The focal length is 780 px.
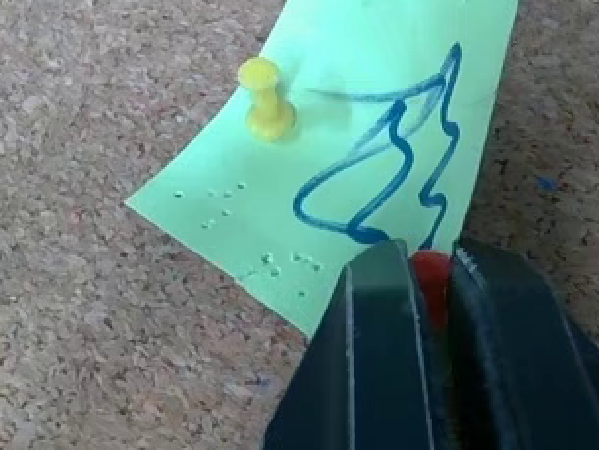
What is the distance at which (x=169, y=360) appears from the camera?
0.358ft

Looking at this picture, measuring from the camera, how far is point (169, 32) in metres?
0.137

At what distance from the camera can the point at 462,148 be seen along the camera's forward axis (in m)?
0.114

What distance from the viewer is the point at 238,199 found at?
0.120m

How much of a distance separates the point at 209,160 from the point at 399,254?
43 mm

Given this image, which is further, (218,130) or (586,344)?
(218,130)

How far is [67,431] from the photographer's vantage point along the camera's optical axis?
106 mm

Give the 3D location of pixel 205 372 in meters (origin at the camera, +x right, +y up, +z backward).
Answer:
(-0.013, -0.020, -0.107)

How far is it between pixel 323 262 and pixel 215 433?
1.11 inches

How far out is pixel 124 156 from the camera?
126mm

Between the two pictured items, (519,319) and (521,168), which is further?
(521,168)

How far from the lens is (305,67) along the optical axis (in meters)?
0.127

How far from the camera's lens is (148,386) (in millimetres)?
108

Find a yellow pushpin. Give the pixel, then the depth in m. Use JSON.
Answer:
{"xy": [268, 99], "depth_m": 0.118}

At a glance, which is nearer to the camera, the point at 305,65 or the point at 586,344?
the point at 586,344

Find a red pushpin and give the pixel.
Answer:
(433, 270)

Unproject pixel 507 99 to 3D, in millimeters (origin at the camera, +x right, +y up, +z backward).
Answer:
(33, 20, -122)

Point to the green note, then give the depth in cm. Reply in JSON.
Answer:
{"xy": [376, 54], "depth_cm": 12.0}

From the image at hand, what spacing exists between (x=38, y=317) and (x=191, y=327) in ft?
0.076

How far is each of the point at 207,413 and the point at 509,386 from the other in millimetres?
49
